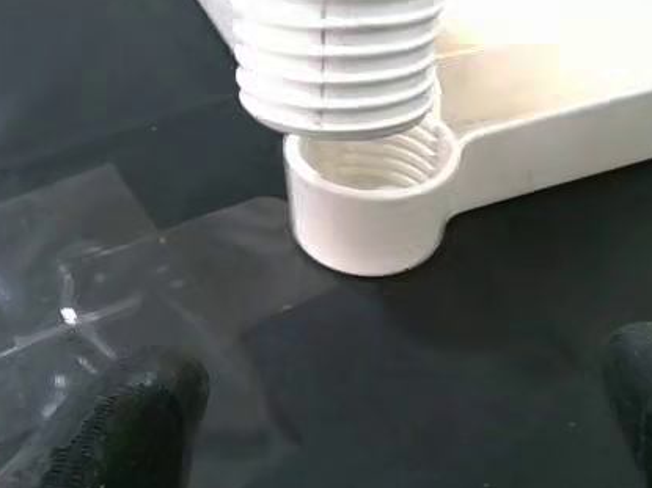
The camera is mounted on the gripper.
The distance from the camera to the point at (571, 317) is 8 in.
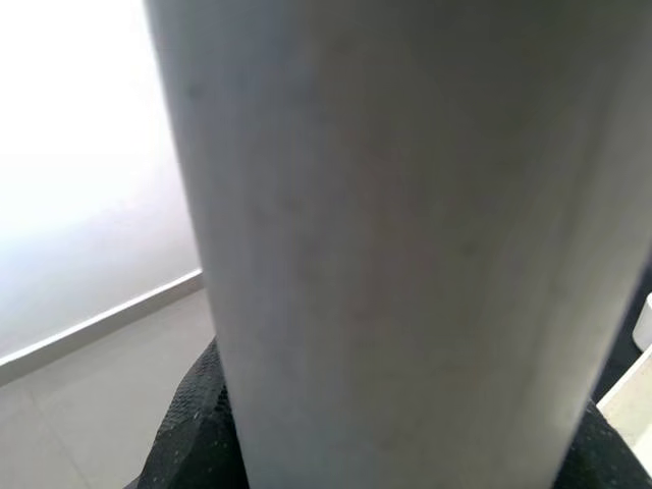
The distance from the camera to the point at (513, 428) is 2 in.
